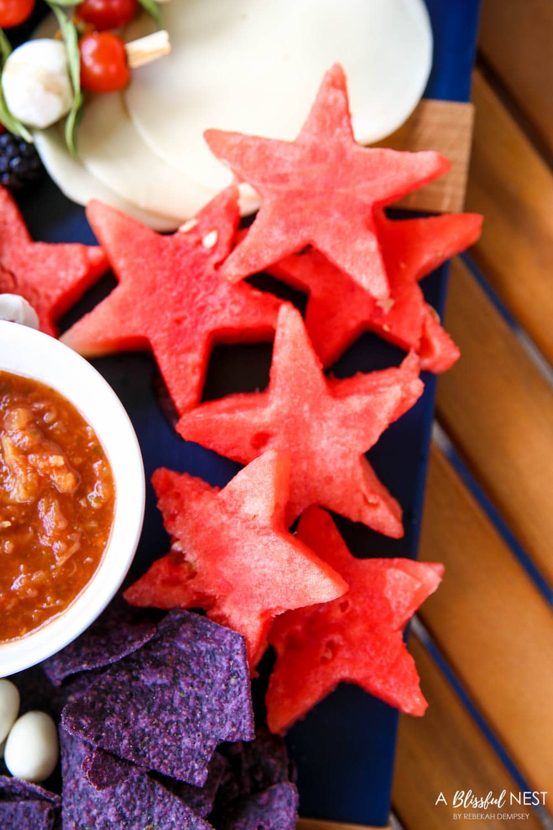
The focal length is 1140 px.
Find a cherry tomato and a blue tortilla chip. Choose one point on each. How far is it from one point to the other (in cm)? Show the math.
Cherry tomato: pixel (103, 62), depth ≈ 40.4 cm
Blue tortilla chip: pixel (170, 700), depth ≈ 37.7 cm
Difference across the image ≈ 22.1 cm
Depth difference = 40.4 - 37.7 = 2.7 cm
Straight-line distance = sqrt(difference across the image^2 + depth difference^2) = sqrt(22.1^2 + 2.7^2) = 22.3 cm
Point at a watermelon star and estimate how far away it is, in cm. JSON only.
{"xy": [314, 426], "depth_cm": 38.9}
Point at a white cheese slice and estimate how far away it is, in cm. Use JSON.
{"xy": [86, 181], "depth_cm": 41.9}
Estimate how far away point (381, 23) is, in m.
0.417
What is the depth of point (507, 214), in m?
0.452
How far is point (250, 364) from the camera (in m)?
0.425
